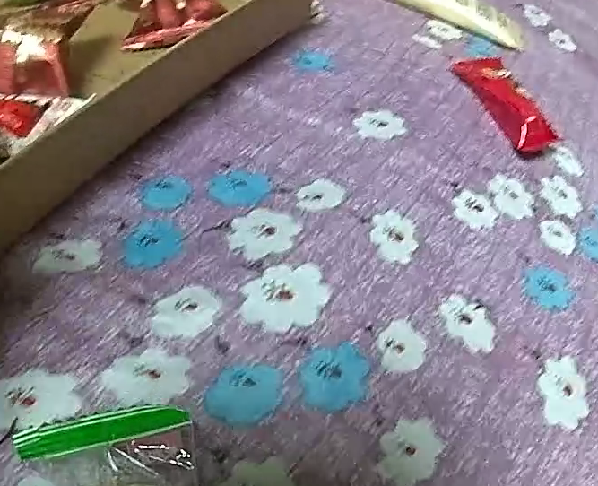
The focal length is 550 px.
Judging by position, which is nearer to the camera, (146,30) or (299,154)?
(299,154)

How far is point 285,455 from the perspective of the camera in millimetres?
129

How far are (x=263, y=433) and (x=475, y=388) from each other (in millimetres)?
66

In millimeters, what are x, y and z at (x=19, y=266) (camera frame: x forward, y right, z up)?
(152, -84, -5)

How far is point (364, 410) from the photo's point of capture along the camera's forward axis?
14.2 cm

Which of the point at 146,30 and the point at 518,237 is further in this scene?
the point at 146,30

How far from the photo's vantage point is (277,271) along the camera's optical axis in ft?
0.55

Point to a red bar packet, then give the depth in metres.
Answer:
[506, 105], 0.248 metres

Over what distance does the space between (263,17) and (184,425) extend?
0.612 ft

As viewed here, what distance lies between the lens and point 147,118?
0.19 metres

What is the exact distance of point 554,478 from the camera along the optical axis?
14.0 centimetres

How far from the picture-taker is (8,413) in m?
0.12

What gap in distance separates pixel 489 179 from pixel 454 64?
0.08 m

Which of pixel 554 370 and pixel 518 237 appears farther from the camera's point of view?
pixel 518 237

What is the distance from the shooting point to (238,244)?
17.2 centimetres

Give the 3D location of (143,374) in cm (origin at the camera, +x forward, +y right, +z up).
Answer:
(13.6, -4.0, -3.4)

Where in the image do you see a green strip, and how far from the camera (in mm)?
[106,433], 105 mm

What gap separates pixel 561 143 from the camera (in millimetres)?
263

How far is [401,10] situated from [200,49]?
186 millimetres
